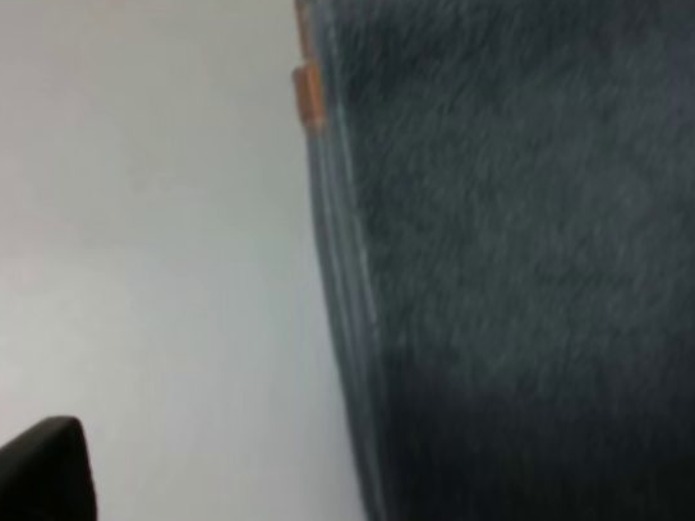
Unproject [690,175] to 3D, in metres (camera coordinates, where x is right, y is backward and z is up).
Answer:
(0.080, -0.179, 0.020)

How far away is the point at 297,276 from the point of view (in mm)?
207

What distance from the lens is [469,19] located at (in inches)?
7.24

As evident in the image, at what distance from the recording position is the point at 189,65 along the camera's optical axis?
21.3 centimetres

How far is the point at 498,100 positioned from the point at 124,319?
0.360ft

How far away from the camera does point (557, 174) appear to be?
0.182 m

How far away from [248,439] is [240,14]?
0.114 m

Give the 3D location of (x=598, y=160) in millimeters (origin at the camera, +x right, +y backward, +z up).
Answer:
(59, -181, 24)

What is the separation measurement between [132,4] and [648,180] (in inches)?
5.59

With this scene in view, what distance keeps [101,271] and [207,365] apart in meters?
0.037

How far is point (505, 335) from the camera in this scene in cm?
18.0

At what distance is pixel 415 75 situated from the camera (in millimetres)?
184

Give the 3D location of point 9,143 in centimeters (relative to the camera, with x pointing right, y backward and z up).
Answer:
(-8.8, -20.9, 3.0)

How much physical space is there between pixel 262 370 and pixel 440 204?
65 mm

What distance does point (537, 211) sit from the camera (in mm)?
181

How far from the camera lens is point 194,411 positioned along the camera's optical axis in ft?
0.662

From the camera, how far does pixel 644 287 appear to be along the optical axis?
177mm

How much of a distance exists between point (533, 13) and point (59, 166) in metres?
0.127
